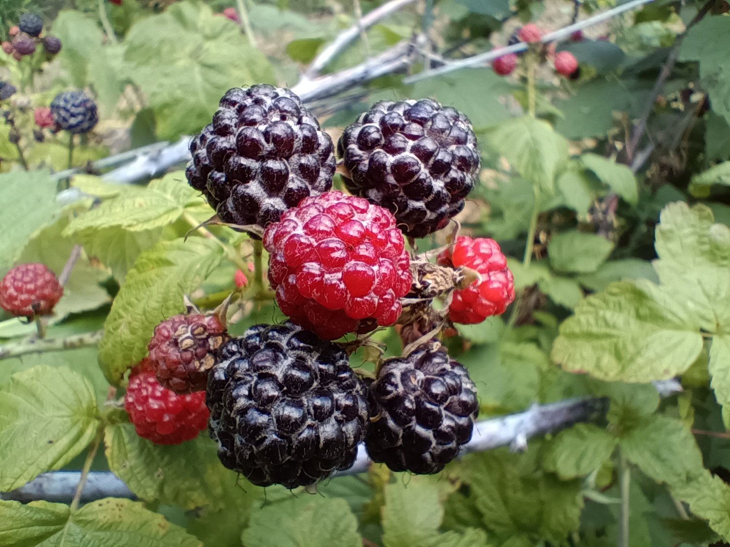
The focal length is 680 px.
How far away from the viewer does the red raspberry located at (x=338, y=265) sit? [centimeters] About 5.6 centimeters
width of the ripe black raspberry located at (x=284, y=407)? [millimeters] About 14 millimeters
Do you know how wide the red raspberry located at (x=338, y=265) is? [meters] About 0.012 meters
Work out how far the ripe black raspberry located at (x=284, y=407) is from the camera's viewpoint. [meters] About 0.056 meters
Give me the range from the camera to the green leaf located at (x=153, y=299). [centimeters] About 7.2 centimeters
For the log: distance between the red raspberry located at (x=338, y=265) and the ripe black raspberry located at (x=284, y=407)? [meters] About 0.013 meters
